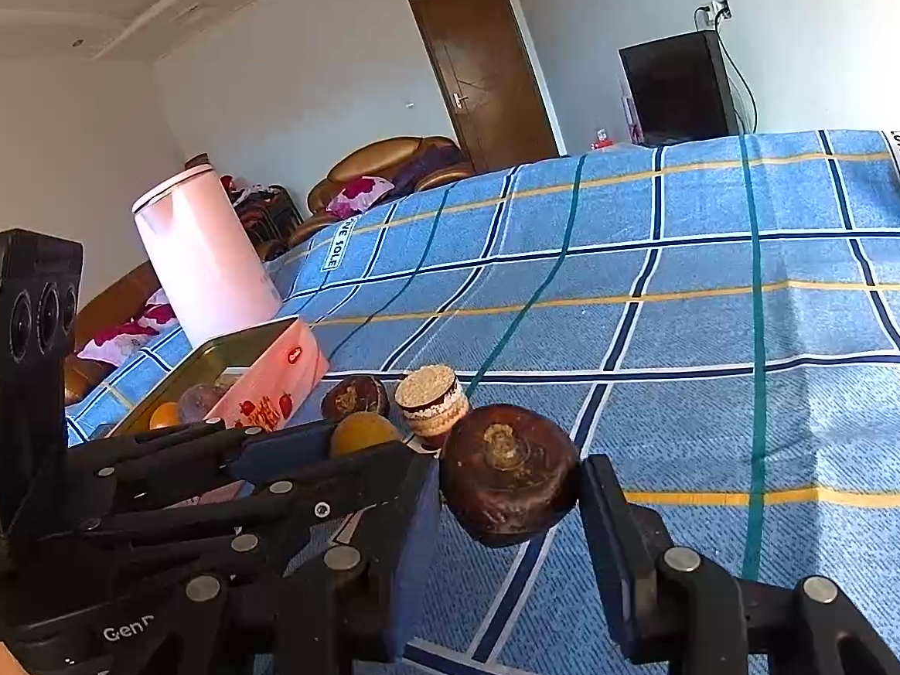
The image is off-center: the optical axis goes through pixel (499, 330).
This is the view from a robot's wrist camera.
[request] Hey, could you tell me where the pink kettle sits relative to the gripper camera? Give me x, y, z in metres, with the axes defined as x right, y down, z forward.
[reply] (-0.348, -0.104, 0.458)
